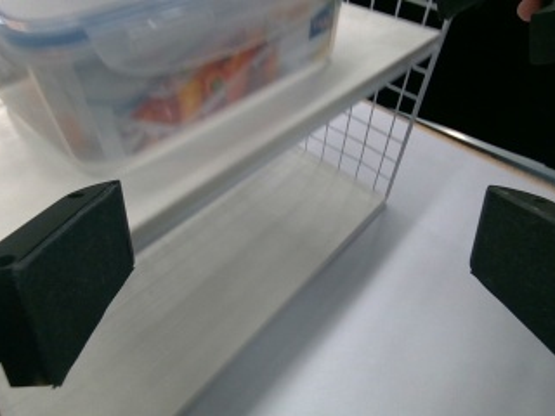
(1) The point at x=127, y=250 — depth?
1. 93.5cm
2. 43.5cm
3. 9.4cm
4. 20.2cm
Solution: 3.
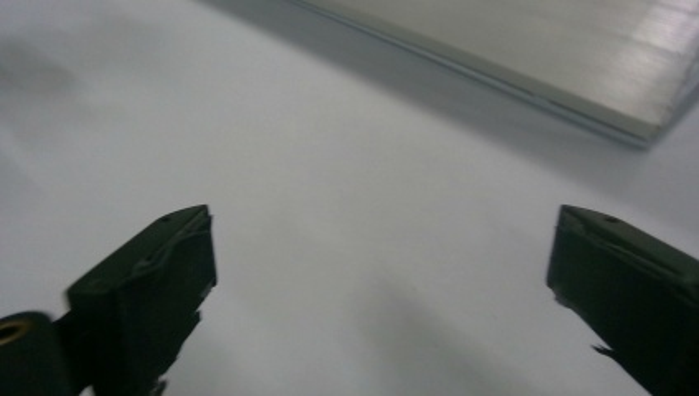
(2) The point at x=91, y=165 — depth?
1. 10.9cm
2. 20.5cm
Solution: 2.
